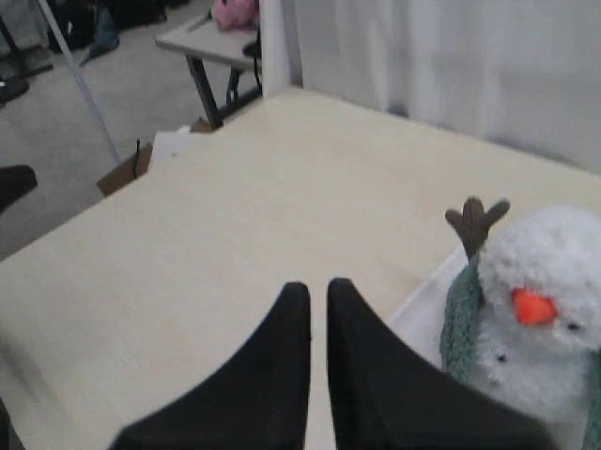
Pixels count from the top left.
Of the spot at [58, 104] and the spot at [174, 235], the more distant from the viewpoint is the spot at [58, 104].
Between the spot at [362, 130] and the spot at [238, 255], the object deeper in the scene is the spot at [362, 130].
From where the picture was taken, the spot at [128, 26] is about 348.4 centimeters away.
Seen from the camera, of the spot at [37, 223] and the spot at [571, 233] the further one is the spot at [37, 223].
